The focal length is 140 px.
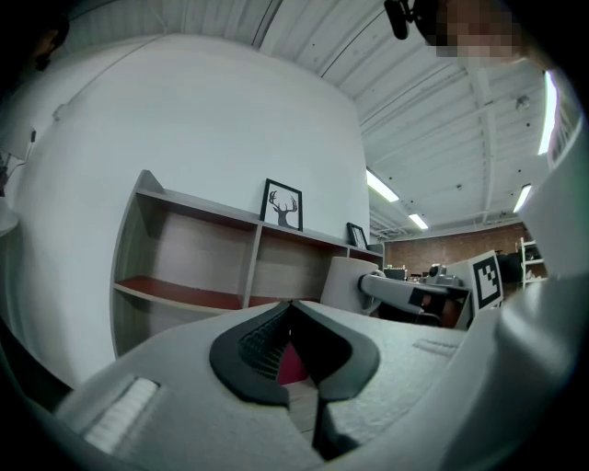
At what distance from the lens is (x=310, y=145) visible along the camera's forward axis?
2.049 feet

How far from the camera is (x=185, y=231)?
0.344 m

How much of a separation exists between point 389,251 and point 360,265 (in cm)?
554.7

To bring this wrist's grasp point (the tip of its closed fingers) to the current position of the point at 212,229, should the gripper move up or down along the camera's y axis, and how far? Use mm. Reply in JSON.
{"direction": "up", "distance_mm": 68}

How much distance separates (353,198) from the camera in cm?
71.7

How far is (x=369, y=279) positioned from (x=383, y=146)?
2290 mm

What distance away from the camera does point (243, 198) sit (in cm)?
43.7

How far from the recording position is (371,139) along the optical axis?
1.541 meters

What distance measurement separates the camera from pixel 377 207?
3.136 m

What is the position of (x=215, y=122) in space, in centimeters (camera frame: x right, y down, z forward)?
(-30.6, -44.0, 41.7)

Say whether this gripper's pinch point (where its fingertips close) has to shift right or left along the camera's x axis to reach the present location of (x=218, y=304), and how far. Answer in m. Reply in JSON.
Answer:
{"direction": "left", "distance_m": 0.178}

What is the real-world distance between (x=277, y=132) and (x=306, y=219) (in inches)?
16.68

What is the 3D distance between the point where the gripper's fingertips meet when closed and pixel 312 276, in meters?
0.439

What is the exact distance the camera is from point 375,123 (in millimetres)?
1307

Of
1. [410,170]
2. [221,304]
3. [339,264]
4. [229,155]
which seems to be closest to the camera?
[339,264]

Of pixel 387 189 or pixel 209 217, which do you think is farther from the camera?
pixel 387 189

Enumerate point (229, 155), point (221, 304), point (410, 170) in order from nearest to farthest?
point (221, 304)
point (229, 155)
point (410, 170)

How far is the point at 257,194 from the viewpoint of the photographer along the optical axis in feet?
1.518

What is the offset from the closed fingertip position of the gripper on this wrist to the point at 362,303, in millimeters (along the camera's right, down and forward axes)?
(82, 37, 50)

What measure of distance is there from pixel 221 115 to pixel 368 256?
870 millimetres

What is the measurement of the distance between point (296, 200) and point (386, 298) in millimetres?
449

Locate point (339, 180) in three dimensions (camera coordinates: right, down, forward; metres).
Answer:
(0.238, -0.281, 0.680)

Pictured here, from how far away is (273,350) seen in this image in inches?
3.15

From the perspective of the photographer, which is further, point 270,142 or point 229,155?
point 270,142

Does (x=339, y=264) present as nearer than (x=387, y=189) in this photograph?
Yes

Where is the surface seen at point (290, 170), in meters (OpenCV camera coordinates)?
(-0.013, -0.264, 0.544)
